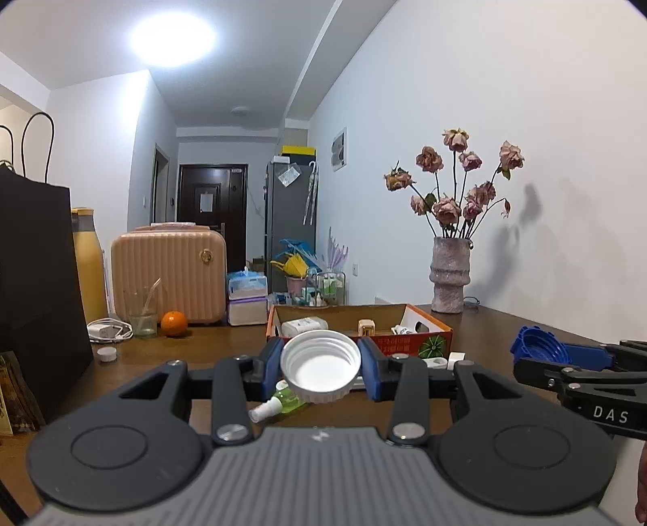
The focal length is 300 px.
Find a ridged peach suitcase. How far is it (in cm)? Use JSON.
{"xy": [170, 275], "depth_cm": 65.7}
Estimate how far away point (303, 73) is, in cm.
253.3
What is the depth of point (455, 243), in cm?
84.9
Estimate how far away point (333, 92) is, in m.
2.675
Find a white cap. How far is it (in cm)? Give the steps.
Location: (320, 365)
Opposite edges: (320, 329), (320, 404)
Size in pixels = 404 - 329 = 75 px
True size ~ 3.4 cm
Distance from the camera = focal length * true size / size in pixels = 300 * 3.4 / 75 = 13.6 cm
